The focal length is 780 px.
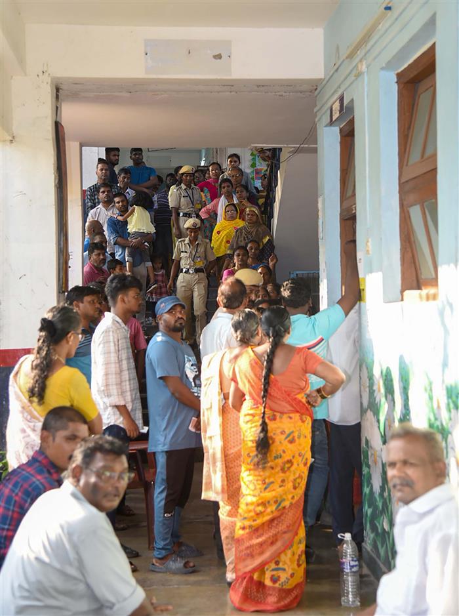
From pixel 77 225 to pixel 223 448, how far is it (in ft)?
19.6

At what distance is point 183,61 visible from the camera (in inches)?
245

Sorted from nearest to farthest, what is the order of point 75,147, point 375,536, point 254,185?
point 375,536, point 75,147, point 254,185

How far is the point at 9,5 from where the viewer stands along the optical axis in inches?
216

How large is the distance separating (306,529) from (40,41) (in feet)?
14.0

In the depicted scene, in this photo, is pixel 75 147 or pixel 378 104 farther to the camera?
pixel 75 147

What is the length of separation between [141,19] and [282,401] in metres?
3.35

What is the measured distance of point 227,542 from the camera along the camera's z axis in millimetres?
4695

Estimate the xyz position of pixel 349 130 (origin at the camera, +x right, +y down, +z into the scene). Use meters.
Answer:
(0.89, -1.33, 5.83)

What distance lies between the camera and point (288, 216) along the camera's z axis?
37.1 ft

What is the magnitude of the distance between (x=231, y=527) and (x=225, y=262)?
5750 millimetres

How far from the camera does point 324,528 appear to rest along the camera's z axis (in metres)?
5.99

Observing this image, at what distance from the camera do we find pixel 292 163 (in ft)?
34.0

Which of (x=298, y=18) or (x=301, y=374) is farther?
(x=298, y=18)

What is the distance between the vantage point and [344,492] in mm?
5160

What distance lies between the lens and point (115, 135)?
895cm

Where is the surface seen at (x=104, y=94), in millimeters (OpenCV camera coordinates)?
(-1075, -1834, 6715)

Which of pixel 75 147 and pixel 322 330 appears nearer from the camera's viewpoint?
pixel 322 330

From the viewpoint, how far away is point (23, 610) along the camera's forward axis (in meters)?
2.51

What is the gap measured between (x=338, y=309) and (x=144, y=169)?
685 cm

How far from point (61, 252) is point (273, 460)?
301 cm

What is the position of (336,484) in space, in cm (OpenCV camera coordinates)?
(71, 117, 520)

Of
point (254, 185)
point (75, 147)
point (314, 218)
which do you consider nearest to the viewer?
point (75, 147)
